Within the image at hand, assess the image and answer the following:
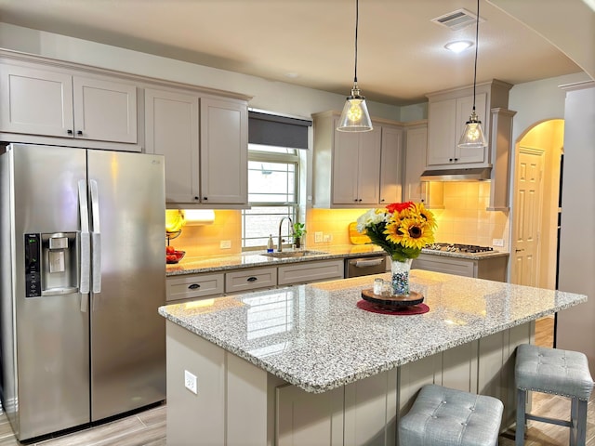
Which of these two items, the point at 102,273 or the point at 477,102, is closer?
the point at 102,273

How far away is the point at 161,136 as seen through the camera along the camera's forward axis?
350cm

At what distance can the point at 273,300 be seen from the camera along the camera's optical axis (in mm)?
2400

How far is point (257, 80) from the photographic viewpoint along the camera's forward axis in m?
4.45

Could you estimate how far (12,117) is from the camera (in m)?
2.83

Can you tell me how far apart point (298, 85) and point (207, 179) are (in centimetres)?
166

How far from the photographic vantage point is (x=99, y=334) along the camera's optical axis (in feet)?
9.43

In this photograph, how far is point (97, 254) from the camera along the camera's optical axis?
2742 millimetres

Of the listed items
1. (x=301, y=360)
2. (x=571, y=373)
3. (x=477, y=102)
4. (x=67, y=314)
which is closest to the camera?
(x=301, y=360)

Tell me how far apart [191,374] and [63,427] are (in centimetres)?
138

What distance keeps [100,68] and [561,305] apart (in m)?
3.30

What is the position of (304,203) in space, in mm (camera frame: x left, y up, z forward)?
(-78, 214, 4965)

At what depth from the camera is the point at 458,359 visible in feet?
7.54

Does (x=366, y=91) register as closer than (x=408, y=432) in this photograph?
No

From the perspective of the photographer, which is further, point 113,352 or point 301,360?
point 113,352

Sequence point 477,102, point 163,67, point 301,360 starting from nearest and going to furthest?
point 301,360 < point 163,67 < point 477,102

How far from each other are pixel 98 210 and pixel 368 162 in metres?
3.14

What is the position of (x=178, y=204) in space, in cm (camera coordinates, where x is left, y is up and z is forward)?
(97, 15, 362)

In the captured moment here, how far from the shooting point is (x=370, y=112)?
17.8ft

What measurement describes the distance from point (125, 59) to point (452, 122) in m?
3.34

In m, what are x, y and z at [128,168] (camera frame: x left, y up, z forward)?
(1.12, 0.36, 2.94)

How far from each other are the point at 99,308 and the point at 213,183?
1.43 m

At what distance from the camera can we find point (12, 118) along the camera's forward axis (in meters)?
2.83
